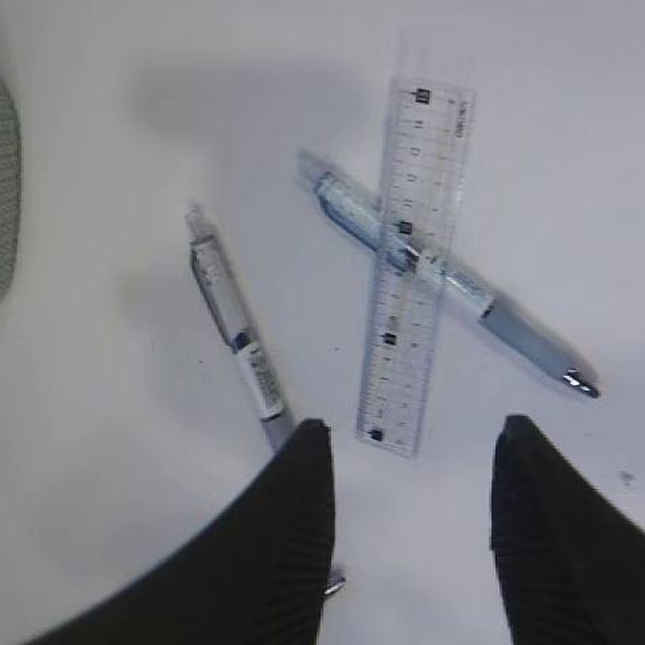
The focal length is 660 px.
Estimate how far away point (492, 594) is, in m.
0.31
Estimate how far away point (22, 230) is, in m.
0.31
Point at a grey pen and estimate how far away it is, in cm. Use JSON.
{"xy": [213, 272], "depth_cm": 28.5}
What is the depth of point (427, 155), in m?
0.25
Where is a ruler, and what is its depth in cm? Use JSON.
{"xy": [431, 113], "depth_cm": 25.0}
